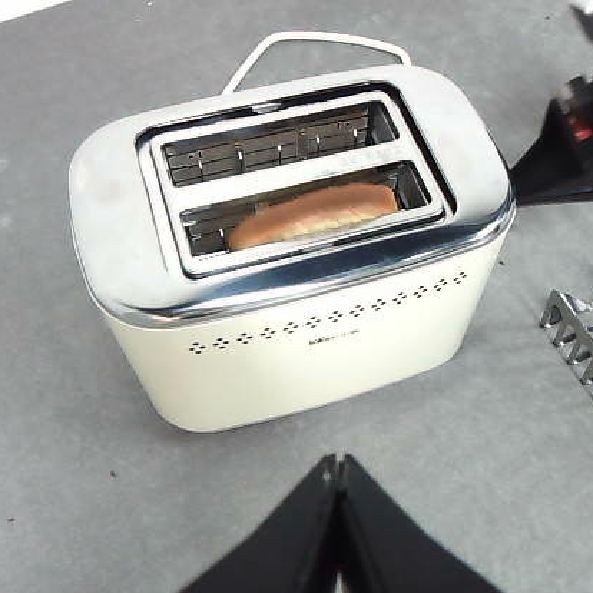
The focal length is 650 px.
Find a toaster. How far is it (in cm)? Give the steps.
Position in the image: (280, 328)
Endpoints: (111, 331), (486, 130)
Size in pixels = √((486 - 111)² + (331 - 130)²) = 425 px
Physical size ≈ 24.6 cm
Distance from the camera = focal length · physical size / size in pixels = 650 · 24.6 / 425 = 37.6 cm
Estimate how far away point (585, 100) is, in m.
0.471
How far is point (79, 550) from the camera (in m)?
0.445
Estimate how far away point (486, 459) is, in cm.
48.4
